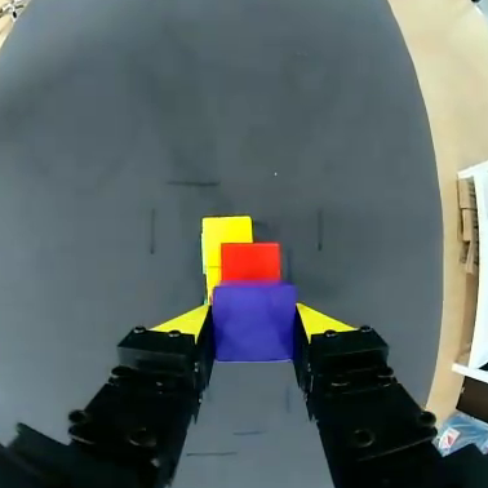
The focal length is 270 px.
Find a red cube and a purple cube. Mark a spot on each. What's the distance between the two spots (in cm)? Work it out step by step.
Red cube: pixel (251, 261), depth ≈ 13.3 cm
Purple cube: pixel (252, 313), depth ≈ 10.4 cm
Offset in the image plane ≈ 1.6 cm
Depth offset = 13.3 - 10.4 = 2.9 cm
Distance = √(offset in the image plane² + depth offset²) = √(1.6² + 2.9²) = 3.3 cm
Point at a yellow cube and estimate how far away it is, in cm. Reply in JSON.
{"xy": [226, 235], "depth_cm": 16.5}
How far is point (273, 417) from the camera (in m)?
0.227
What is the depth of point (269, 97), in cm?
28.3
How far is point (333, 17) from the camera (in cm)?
32.5
